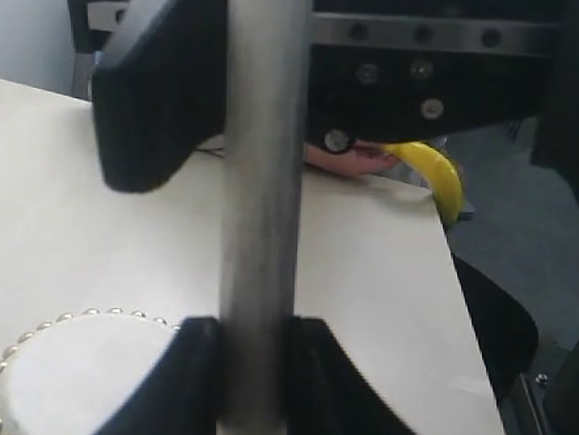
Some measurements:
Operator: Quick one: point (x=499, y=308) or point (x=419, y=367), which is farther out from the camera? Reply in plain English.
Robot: I think point (x=499, y=308).
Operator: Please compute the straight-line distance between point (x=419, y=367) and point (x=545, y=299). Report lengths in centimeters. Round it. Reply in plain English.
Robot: Roughly 200 cm.
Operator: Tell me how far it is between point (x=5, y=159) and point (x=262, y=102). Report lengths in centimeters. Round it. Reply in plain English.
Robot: Roughly 65 cm.
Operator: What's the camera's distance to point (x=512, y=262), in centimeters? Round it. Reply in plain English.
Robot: Close to 257 cm.
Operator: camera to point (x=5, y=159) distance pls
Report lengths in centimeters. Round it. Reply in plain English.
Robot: About 68 cm.
